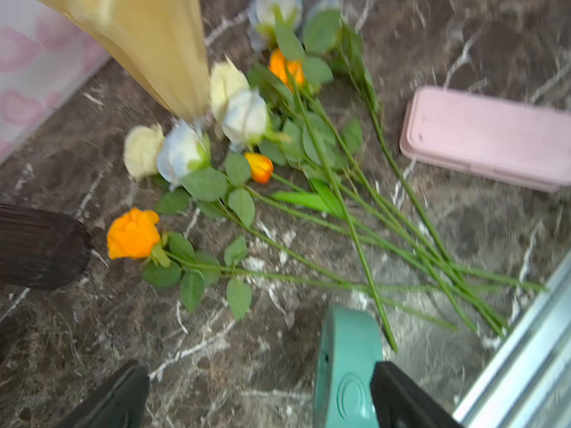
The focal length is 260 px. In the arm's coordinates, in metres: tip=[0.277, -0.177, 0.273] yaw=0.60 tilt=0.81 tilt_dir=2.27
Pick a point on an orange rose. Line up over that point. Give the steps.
Orange rose: pixel (133, 236)
Going straight down, the gripper lands at: (279, 337)
Gap right in the picture ≈ -0.181 m
Gap up in the picture ≈ 0.116 m
Picture right, in the arm's axes = (cos(yaw), sin(yaw)) = (cos(0.60), sin(0.60)) = (0.825, 0.565)
Picture up, in the arm's axes = (-sin(yaw), cos(yaw)) = (-0.565, 0.825)
Move = gap right × picture right + gap up × picture up = -0.181 × (0.825, 0.565) + 0.116 × (-0.565, 0.825) = (-0.215, -0.007) m
Target = tip + move = (0.277, -0.177) + (-0.215, -0.007) = (0.062, -0.184) m
Distance to move = √((-0.215)² + (-0.007)²) = 0.215 m
Lined up already (within 0.02 m)? 0.215 ≥ 0.02, so no
